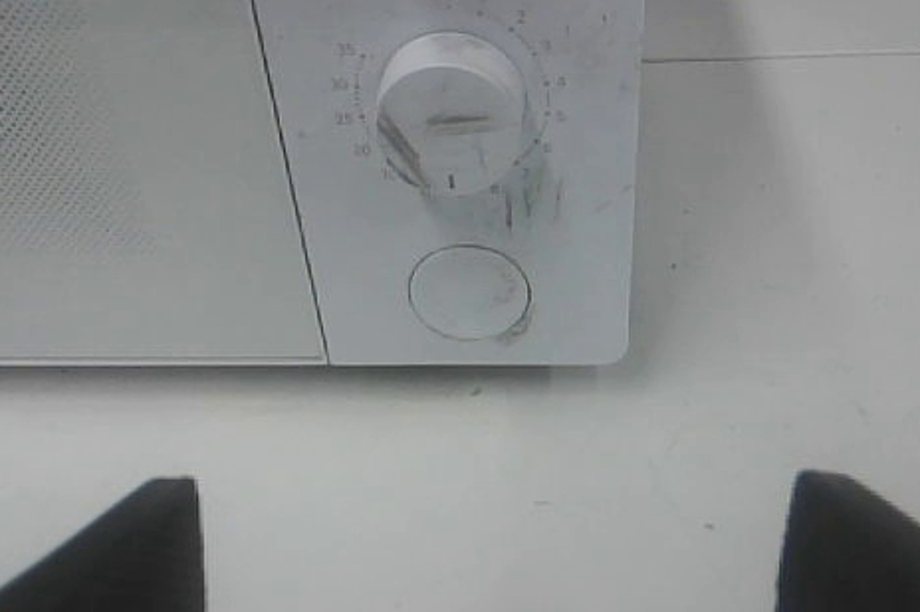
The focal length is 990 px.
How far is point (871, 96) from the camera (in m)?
0.472
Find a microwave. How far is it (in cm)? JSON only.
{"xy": [201, 107], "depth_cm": 25.8}
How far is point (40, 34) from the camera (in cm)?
24.9
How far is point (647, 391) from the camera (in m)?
0.318
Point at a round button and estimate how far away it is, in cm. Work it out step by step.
Location: (470, 292)
Endpoints: (411, 293), (530, 293)
Size in pixels = 530 - 411 = 119 px
Real size ≈ 3.5 cm
Depth = focal length * real size / size in pixels = 990 * 3.5 / 119 = 29.1 cm
